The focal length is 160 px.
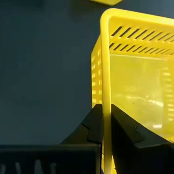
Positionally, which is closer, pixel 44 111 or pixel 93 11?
pixel 44 111

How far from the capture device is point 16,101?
0.29 meters

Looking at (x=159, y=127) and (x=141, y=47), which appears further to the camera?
(x=159, y=127)

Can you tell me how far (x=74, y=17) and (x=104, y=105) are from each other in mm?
285

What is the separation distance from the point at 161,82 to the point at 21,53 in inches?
9.54

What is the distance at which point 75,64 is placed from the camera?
1.063 ft

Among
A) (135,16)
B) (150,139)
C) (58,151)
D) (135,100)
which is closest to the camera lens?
(58,151)

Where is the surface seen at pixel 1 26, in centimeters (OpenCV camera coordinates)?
(-15.4, -10.9, 28.8)

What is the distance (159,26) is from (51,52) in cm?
22.8

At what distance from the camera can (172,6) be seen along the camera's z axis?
16.48 inches

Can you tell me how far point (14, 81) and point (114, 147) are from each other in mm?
252

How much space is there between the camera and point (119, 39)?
14.7cm

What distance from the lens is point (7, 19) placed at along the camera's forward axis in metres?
0.29

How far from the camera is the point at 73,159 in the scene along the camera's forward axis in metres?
0.04

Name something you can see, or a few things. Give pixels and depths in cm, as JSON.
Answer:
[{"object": "yellow basket", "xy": [157, 91], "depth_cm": 19.6}]

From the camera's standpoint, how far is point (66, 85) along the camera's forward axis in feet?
1.04

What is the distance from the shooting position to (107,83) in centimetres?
9.6

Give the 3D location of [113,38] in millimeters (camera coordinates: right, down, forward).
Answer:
(24, -45, 144)
